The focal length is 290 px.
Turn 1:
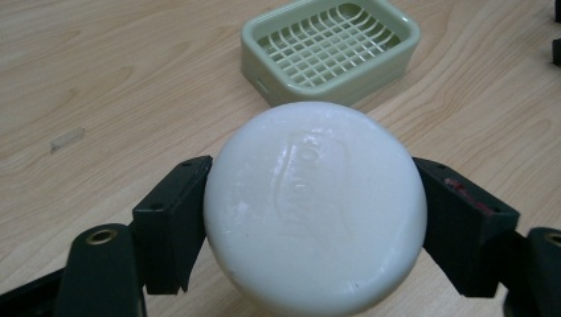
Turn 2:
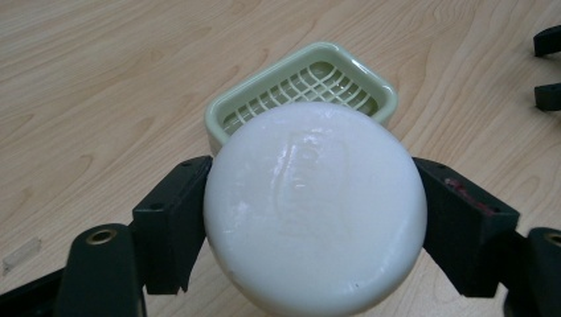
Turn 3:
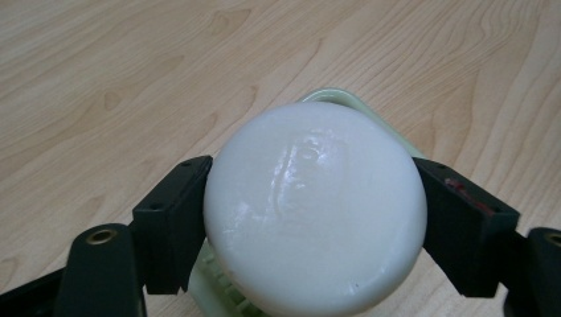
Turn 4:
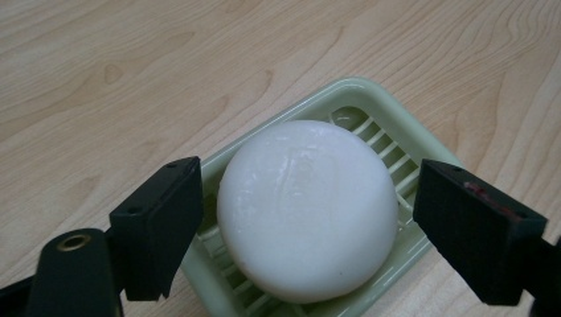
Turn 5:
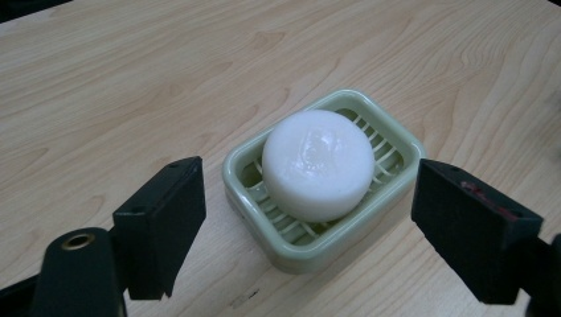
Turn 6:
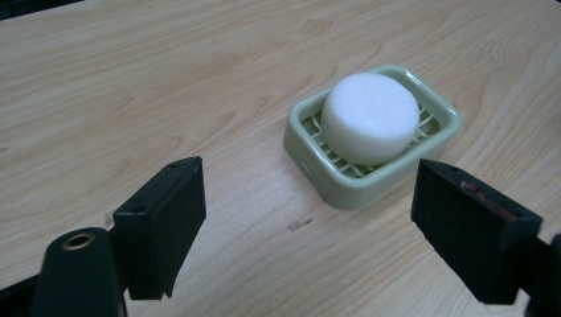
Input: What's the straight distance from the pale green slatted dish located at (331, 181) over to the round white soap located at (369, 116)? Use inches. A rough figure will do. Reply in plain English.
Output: That's roughly 2in.
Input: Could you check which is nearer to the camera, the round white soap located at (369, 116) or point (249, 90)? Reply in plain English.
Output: Looks like the round white soap located at (369, 116).
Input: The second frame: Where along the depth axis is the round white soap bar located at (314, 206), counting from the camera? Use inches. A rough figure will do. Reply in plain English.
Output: Estimated at 3in.
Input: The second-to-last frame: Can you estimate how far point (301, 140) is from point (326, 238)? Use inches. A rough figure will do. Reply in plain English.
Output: My estimate is 2in.
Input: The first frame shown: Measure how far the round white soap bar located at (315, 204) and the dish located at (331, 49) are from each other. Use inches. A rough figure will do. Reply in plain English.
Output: Looks like 7in.
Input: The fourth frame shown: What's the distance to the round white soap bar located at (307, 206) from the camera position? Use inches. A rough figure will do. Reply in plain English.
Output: That's 4in.
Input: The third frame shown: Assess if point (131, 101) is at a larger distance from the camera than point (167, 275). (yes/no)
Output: Yes
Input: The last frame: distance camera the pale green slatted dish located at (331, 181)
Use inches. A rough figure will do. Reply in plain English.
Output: Depth: 7in.
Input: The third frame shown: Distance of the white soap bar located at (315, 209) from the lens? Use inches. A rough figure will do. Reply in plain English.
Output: Depth: 3in.
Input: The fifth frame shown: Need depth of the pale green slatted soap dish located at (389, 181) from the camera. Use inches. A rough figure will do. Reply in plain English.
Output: It's roughly 7in from the lens.
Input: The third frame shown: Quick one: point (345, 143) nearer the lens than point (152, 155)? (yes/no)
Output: Yes
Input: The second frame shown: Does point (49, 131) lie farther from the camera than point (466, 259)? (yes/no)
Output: Yes
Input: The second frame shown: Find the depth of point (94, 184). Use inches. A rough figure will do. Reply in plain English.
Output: Depth: 8in.
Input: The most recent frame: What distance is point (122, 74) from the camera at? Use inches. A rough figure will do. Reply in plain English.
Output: About 11in.
